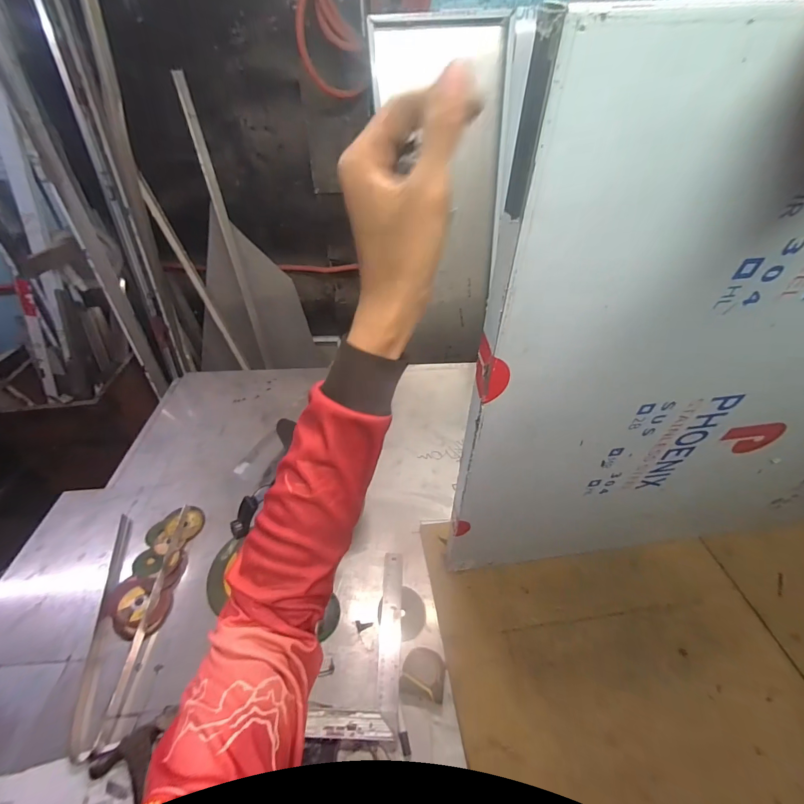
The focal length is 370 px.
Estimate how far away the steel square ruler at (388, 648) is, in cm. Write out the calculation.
Edge pixels: (387, 553), (387, 743)
Real size: about 35.8 cm
Size in pixels = 743 - 553 = 190 px
Depth = focal length * real size / size in pixels = 370 * 35.8 / 190 = 69.7 cm
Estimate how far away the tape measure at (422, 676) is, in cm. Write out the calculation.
Edge pixels: (423, 646), (423, 699)
Real size: about 9.1 cm
Size in pixels = 699 - 646 = 53 px
Depth = focal length * real size / size in pixels = 370 * 9.1 / 53 = 63.5 cm
